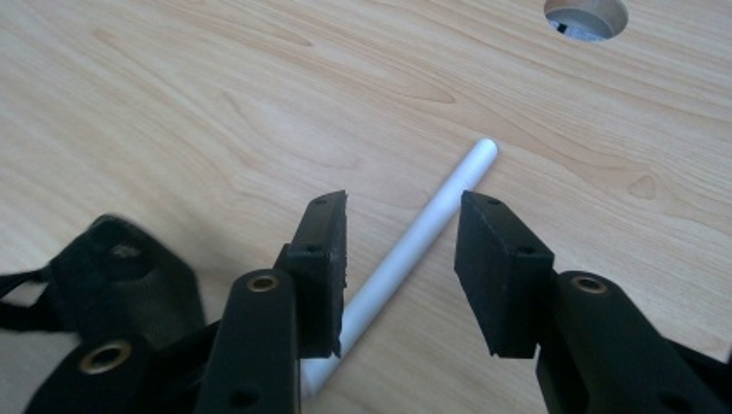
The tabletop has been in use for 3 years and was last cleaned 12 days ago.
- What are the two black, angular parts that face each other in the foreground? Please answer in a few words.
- The jaws of a gripper.
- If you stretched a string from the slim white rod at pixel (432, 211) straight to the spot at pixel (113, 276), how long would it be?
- I get 5.0 inches.
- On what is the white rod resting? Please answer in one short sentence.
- The white rod is resting on a wooden surface with a light grain.
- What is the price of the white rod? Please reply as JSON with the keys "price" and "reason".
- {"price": null, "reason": "The price cannot be determined from the photo."}
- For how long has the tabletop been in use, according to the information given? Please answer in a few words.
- 3 years.
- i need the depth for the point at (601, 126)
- 7.9 inches from the camera.
